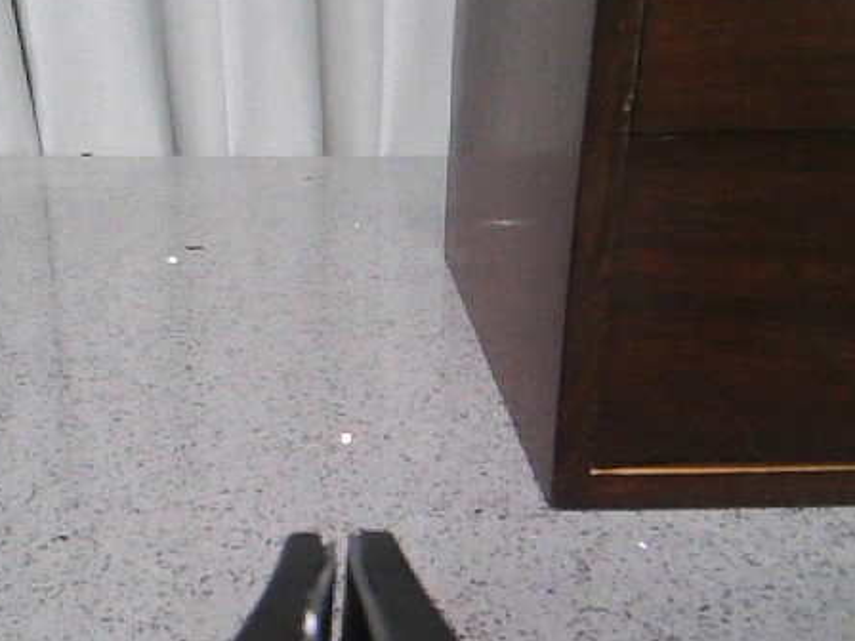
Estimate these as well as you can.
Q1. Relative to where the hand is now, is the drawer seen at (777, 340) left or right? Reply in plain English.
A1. Easy: right.

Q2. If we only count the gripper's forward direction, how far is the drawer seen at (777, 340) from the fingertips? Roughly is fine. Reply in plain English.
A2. About 15 centimeters along the axis.

